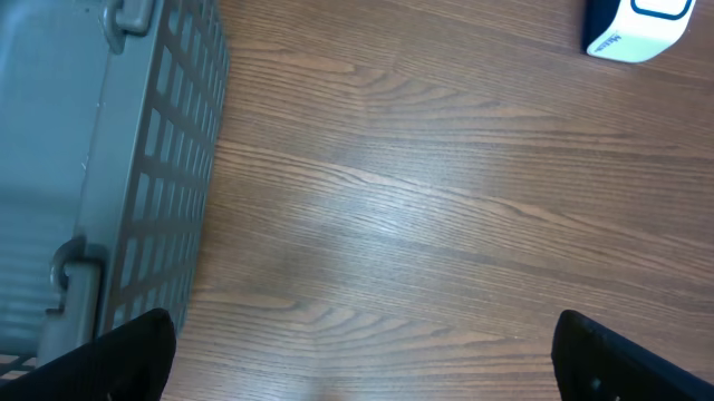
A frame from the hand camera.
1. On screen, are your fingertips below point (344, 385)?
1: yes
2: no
2: no
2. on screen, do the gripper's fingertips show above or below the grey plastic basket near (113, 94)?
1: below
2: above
1: below
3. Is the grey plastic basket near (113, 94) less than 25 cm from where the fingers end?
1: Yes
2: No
1: Yes
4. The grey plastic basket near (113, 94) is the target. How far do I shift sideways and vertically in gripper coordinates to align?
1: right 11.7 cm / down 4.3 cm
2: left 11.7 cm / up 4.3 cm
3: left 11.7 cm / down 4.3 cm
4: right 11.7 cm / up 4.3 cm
2: left 11.7 cm / up 4.3 cm
